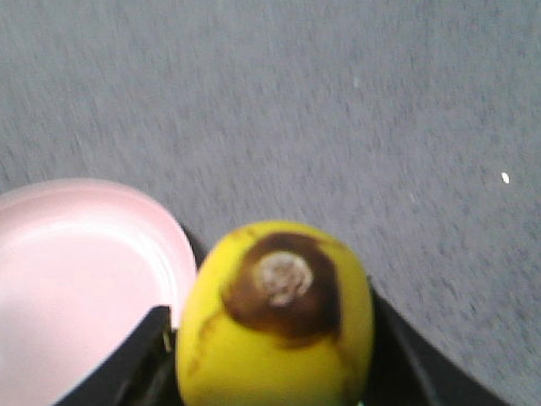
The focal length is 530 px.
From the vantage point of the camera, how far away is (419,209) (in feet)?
1.231

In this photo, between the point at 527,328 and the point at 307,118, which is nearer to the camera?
the point at 527,328

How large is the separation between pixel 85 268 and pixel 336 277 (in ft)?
0.982

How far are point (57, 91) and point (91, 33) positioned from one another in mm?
90

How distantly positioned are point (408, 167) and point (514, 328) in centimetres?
13.5

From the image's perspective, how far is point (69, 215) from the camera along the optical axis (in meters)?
0.373

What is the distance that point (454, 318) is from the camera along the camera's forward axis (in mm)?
323

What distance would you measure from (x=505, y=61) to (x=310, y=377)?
17.92 inches

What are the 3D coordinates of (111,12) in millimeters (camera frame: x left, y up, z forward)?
(169, 203, 559)

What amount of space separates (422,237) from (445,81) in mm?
165

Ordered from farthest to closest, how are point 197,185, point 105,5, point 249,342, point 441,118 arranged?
point 105,5 > point 441,118 > point 197,185 > point 249,342

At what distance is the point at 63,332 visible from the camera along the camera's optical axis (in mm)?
329

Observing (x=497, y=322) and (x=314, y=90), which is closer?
(x=497, y=322)

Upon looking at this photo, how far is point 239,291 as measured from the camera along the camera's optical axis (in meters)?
0.087

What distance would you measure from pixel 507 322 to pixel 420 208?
9.4 cm

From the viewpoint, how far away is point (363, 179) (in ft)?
1.295

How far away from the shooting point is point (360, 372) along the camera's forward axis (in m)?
0.084

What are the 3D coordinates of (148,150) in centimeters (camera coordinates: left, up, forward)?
(10.0, 4.3, 42.8)

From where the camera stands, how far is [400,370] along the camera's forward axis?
0.090m

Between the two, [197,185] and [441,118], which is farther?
[441,118]

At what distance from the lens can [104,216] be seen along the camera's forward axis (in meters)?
0.369

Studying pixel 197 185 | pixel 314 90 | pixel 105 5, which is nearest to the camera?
pixel 197 185

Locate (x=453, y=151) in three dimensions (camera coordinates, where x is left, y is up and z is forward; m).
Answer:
(-0.139, 0.039, 0.406)
